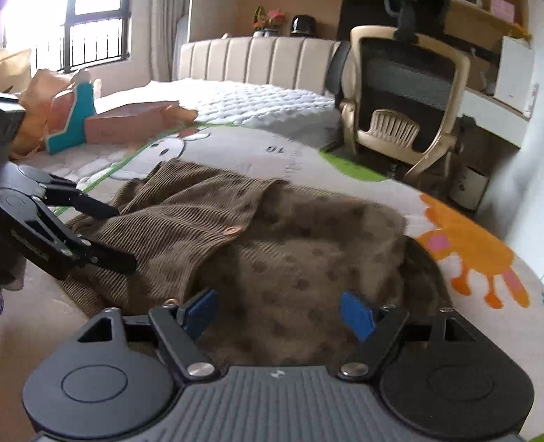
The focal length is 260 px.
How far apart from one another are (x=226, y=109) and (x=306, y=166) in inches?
20.24

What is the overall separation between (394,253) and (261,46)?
1672 mm

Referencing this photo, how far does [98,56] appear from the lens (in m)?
1.769

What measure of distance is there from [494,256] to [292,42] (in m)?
1.532

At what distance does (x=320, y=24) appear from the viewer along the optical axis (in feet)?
4.921

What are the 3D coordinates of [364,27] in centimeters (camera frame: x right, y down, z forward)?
(33.1, -71.8, 72.2)

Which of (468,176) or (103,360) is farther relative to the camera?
(468,176)

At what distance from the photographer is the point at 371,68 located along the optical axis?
2.806 feet

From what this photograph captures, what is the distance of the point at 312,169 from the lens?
0.356 meters

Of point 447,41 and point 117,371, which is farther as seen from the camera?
point 447,41

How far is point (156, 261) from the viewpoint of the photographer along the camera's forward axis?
0.542 feet

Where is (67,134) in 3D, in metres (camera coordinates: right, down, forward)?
(-0.516, -0.227, 0.486)

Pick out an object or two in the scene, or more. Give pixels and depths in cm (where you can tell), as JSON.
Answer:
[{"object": "cardigan", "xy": [260, 239]}, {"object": "quilted white bed", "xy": [246, 99]}, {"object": "cardboard box", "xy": [134, 117], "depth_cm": 44.9}, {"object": "beige office chair", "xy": [396, 110], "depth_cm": 89.3}]

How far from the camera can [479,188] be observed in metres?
1.305

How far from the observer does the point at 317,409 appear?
0.138 feet

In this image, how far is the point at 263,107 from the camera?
0.802 meters

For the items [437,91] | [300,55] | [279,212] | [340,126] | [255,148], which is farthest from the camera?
[300,55]

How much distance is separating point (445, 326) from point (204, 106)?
35.43 inches
